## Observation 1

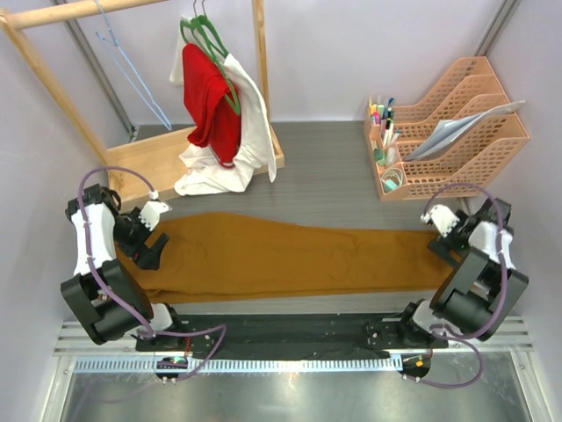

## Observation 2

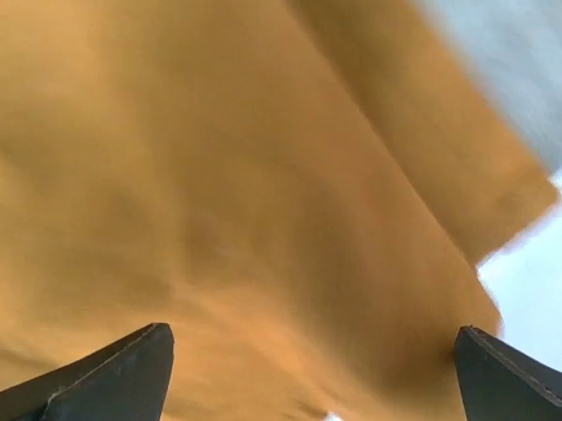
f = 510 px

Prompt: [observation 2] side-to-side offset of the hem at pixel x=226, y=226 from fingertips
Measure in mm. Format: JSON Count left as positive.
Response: {"left_mm": 25}

